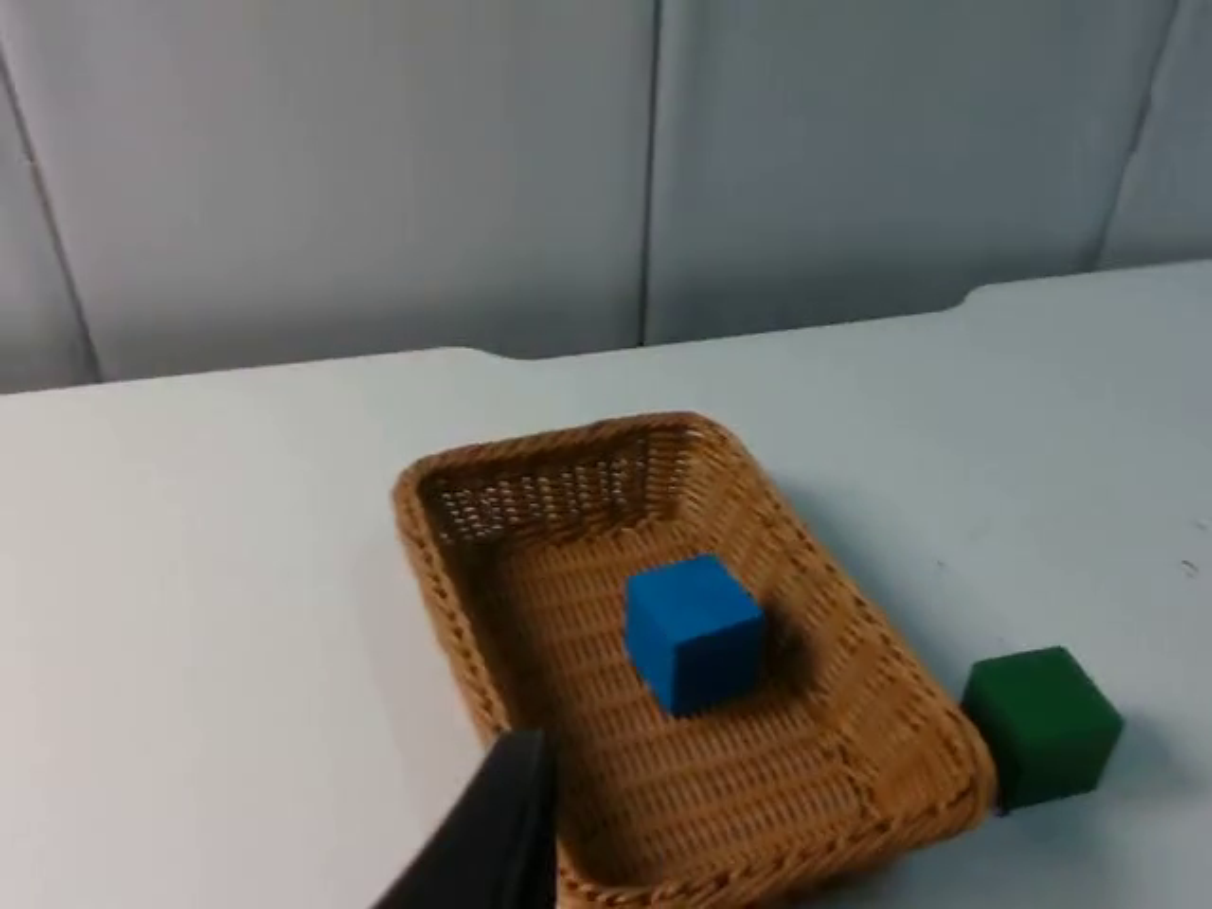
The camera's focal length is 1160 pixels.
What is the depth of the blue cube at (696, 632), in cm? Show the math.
Real size ≈ 7.2 cm
Opposite edges: (666, 565), (726, 700)
Size in the image = √((726 - 666)² + (700 - 565)²) = 148 px
Depth = focal length · real size / size in the image = 1160 · 7.2 / 148 = 56.4 cm
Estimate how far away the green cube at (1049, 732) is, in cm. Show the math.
Real size ≈ 6.9 cm
Opposite edges: (1022, 654), (1072, 795)
Size in the image = √((1072 - 1022)² + (795 - 654)²) = 150 px
Depth = focal length · real size / size in the image = 1160 · 6.9 / 150 = 53.4 cm
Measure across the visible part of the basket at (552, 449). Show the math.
Real size ≈ 19.4 cm
Opposite edges: (478, 731), (853, 581)
Size in the image = √((853 - 478)² + (731 - 581)²) = 404 px
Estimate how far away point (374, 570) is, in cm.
65.7
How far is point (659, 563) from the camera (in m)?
0.653
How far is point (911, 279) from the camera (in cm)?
96.3
